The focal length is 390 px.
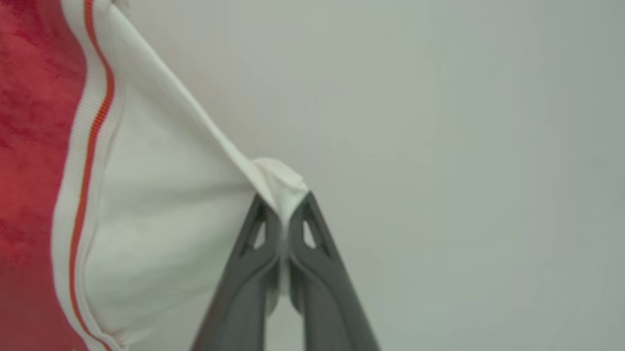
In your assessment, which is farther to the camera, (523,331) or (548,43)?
(523,331)

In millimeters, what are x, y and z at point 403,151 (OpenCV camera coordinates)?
(53, -14, 231)

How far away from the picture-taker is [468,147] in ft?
0.750

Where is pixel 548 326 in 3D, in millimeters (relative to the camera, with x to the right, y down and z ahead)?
(160, 103, 274)

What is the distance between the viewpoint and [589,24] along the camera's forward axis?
19.4 centimetres

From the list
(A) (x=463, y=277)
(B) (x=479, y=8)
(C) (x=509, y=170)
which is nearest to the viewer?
(B) (x=479, y=8)

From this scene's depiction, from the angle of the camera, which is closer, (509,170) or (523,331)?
(509,170)

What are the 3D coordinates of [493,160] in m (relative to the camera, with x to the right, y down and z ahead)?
(0.103, -0.009, 0.231)

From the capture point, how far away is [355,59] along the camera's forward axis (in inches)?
8.38

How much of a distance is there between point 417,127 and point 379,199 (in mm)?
49

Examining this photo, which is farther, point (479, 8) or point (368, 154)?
point (368, 154)

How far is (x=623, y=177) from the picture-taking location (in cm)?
22.8

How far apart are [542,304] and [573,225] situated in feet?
0.197

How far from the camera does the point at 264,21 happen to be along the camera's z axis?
0.681 feet

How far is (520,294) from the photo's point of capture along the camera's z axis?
0.266m

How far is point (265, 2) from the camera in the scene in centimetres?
20.5

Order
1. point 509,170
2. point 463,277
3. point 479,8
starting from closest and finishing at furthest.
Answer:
point 479,8
point 509,170
point 463,277

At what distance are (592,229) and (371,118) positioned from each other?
0.500 ft

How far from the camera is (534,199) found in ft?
0.785

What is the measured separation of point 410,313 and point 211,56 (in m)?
0.213

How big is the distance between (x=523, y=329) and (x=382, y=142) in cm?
16.9

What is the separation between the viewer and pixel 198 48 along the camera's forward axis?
8.39 inches
